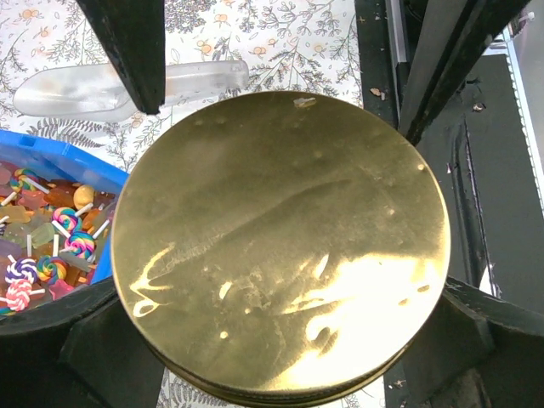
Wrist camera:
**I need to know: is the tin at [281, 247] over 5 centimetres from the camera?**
yes

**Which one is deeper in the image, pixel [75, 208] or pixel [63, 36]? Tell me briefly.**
Of pixel [63, 36] and pixel [75, 208], the one farther from the camera is pixel [63, 36].

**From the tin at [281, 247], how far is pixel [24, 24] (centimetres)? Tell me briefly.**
The segment joining the tin at [281, 247] and pixel [24, 24] has a length of 54.0 centimetres.

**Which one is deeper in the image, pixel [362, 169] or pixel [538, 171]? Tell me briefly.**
Given pixel [538, 171] and pixel [362, 169], the farther one from the lens is pixel [538, 171].

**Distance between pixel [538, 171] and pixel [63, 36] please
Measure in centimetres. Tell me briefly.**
Pixel [63, 36] lies at a distance from pixel [538, 171] of about 55.2 centimetres.

